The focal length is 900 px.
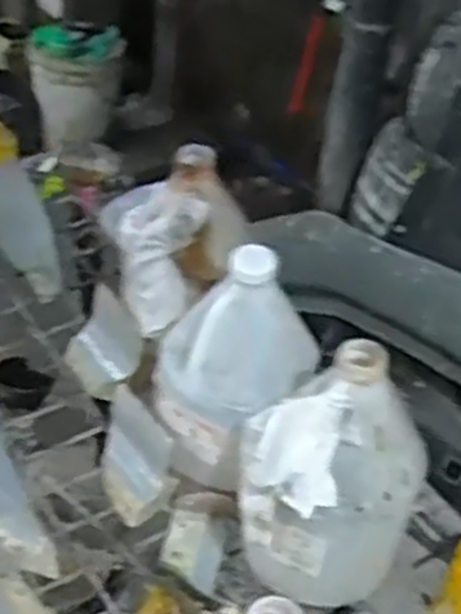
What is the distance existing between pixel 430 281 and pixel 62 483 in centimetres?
95.2

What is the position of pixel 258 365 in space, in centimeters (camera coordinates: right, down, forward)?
(2.7, 5.8, 88.6)

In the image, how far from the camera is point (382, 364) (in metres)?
0.77

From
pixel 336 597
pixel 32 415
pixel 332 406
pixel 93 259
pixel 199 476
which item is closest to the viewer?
pixel 332 406

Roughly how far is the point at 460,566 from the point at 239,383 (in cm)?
27.0

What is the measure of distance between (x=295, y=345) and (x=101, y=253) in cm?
54.7

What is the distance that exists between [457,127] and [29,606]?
4.221 ft

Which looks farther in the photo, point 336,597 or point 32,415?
point 32,415

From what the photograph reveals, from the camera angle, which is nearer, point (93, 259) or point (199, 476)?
point (199, 476)

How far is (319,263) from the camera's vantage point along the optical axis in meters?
1.91

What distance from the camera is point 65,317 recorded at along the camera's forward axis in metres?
1.21

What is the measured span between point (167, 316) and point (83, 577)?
30.2 centimetres

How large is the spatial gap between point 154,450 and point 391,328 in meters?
1.01

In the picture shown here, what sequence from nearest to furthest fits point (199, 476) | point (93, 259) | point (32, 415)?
point (199, 476)
point (32, 415)
point (93, 259)

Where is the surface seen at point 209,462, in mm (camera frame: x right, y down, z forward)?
(-22, 165, 947)

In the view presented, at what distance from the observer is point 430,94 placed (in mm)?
2236

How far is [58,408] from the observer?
3.518 ft

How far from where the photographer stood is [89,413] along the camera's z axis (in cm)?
108.3

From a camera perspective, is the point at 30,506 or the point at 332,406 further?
the point at 30,506

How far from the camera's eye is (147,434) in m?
0.96

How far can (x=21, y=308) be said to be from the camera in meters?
1.22

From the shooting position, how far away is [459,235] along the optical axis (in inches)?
72.80

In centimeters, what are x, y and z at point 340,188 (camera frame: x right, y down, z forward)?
(29.8, -31.7, 260.1)
